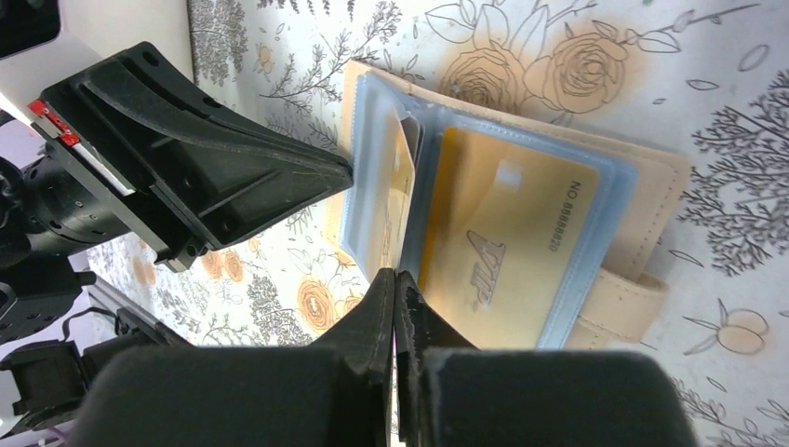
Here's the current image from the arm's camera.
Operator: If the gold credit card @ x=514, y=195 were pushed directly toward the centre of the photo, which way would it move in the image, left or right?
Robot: left
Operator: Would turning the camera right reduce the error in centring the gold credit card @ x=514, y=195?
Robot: yes
